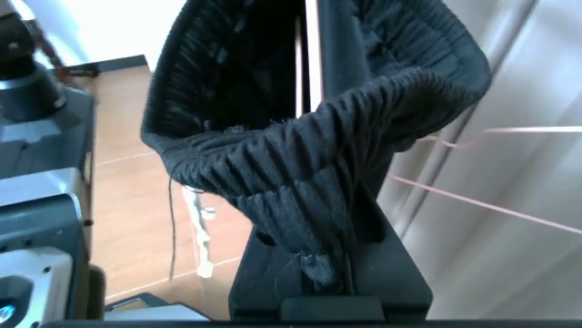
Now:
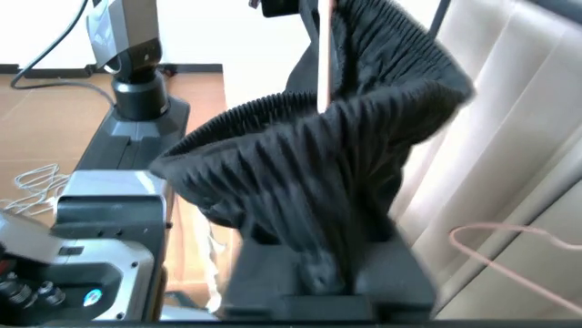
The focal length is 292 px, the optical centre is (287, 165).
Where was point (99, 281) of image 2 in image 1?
[8, 296]
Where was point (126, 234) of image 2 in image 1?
[36, 242]
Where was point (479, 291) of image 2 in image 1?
[426, 221]
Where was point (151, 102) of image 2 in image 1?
[40, 97]
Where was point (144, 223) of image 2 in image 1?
[55, 226]
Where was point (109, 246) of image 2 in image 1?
[15, 257]
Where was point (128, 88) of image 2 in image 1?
[5, 85]
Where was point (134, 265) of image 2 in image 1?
[46, 270]
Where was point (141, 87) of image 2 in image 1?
[20, 81]
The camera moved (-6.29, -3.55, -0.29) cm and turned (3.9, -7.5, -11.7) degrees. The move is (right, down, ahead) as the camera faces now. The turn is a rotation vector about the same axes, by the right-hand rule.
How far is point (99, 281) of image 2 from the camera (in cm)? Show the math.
Same point in image 1: (8, 296)
Lens distortion: small
With the camera's turn undone = (8, 296) rotated by (-3.9, 7.5, 11.7) degrees = (48, 253)
Parallax in x = 48 − 99 = -51 px
Pixels from centre = 48 − 287 = -239 px
Depth = (focal length × move right − pixels from centre × move ahead) / parallax = (292 × (-6.29) − (-239) × (-0.29)) / (-51) = (-1836.68 − 69.31) / (-51) = -1905.99 / (-51) = 37.4 cm
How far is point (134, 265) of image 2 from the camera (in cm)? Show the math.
Same point in image 1: (46, 270)
Lens distortion: small
With the camera's turn undone = (46, 270) rotated by (-3.9, 7.5, 11.7) degrees = (84, 238)
Parallax in x = 84 − 134 = -50 px
Pixels from centre = 84 − 287 = -203 px
Depth = (focal length × move right − pixels from centre × move ahead) / parallax = (292 × (-6.29) − (-203) × (-0.29)) / (-50) = (-1836.68 − 58.87) / (-50) = -1895.55 / (-50) = 37.9 cm
